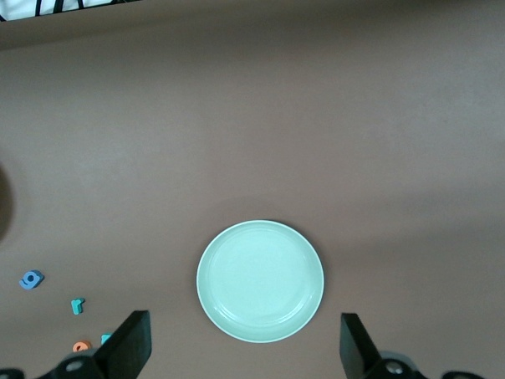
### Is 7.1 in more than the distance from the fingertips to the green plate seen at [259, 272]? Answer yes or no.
No.

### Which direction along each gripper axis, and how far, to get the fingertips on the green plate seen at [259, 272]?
Left 0.1 in, down 3.7 in, forward 13.8 in.

